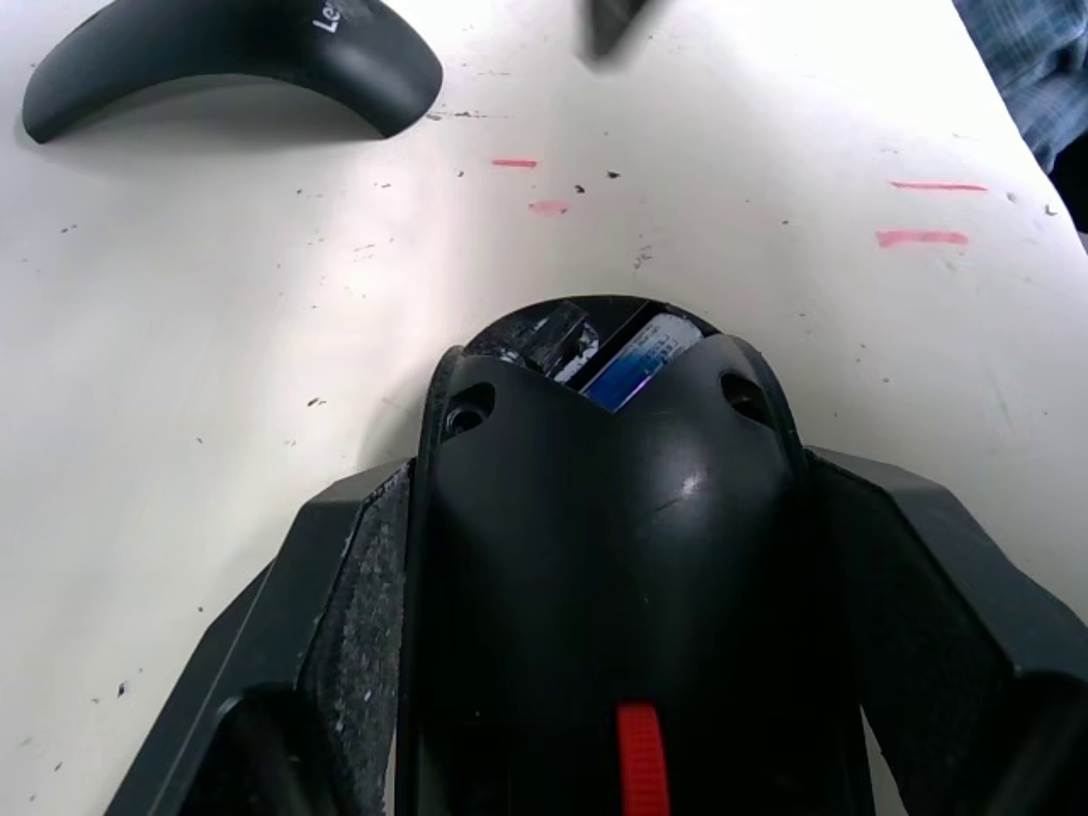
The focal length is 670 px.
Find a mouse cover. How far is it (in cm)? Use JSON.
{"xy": [232, 68], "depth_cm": 17.0}
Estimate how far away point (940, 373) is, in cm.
14.3
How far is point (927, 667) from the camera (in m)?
0.063
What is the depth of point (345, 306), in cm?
15.2
